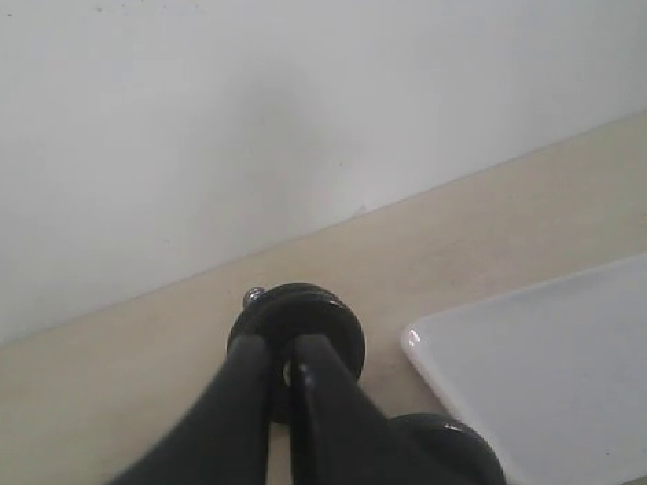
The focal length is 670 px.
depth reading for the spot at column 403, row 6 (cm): 65.1
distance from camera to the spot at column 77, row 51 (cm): 57.0
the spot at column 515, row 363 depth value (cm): 45.0
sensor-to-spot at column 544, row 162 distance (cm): 74.5
